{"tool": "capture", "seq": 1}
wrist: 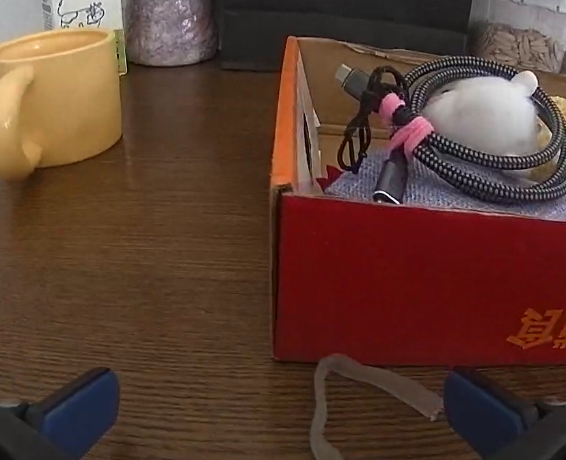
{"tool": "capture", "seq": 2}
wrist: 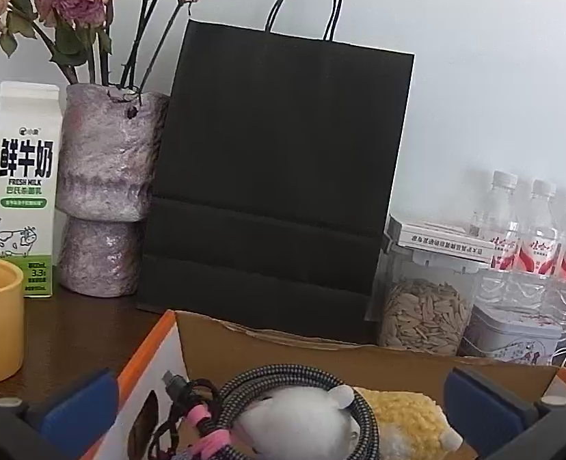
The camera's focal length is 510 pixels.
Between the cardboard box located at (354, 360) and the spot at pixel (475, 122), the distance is 402 millimeters.
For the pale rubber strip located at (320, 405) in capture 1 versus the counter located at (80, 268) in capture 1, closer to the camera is the pale rubber strip.
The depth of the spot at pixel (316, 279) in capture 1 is 158 millimeters.
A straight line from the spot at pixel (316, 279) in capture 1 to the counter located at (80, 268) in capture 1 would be 127 millimeters long.
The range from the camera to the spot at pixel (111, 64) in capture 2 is 594 millimeters.
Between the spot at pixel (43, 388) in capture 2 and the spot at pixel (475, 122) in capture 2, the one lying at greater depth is the spot at pixel (475, 122) in capture 2.
